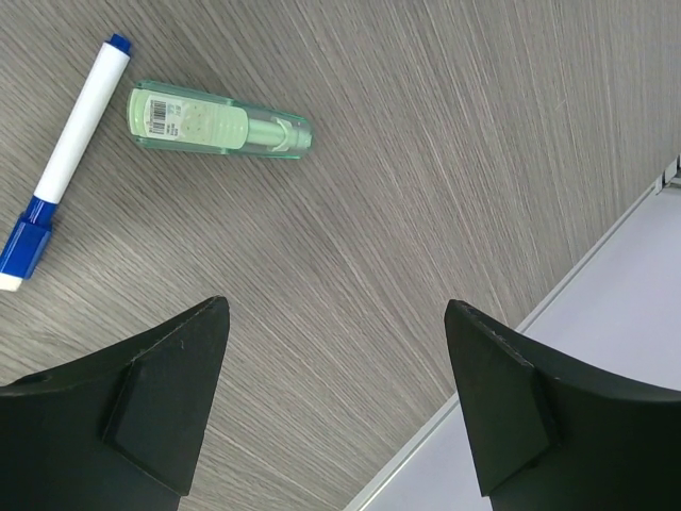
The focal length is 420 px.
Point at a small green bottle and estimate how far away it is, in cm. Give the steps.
Pixel: (173, 117)
Endpoints: (127, 109), (309, 148)
Size in pixels = √((309 − 127)² + (148 − 109)²) = 186 px
Actual size ≈ 8.3 cm
Distance from the camera = focal length × actual size ÷ size in pixels = 420 × 8.3 ÷ 186 = 18.7 cm
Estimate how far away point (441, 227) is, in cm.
30.1
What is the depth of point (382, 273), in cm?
28.7
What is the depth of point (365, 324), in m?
0.296
